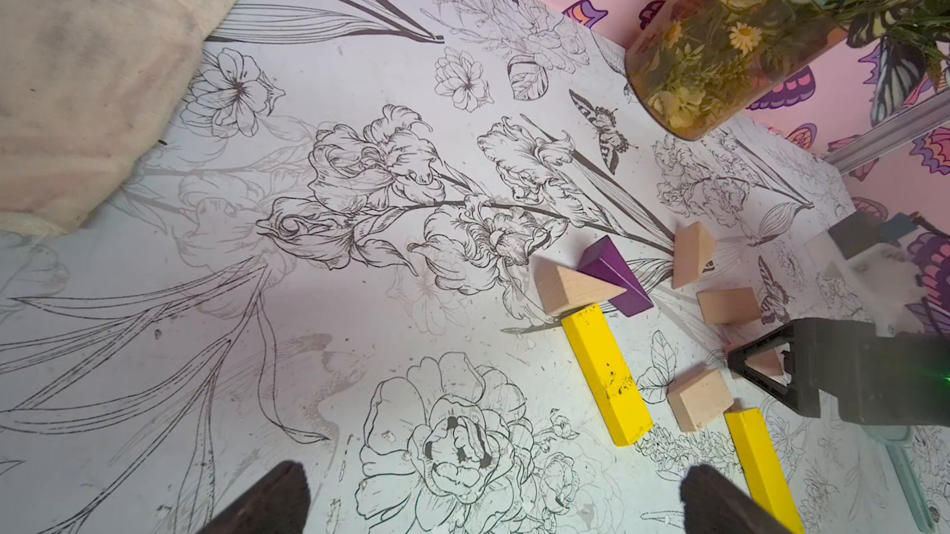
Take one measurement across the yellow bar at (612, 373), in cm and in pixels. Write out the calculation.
Physical span: about 3.2 cm
Endpoints: (588, 384), (627, 367)
Span in pixels = sqrt((627 - 588)^2 + (384 - 367)^2) = 43 px
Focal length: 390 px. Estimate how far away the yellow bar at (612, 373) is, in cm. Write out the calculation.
Distance from the camera = focal length * physical span / span in pixels = 390 * 3.2 / 43 = 29.0 cm
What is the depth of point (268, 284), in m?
0.21
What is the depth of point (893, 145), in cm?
69.4
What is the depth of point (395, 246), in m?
0.25
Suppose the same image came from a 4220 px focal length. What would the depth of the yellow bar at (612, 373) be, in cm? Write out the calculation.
Distance from the camera = focal length * physical span / span in pixels = 4220 * 3.2 / 43 = 314.0 cm
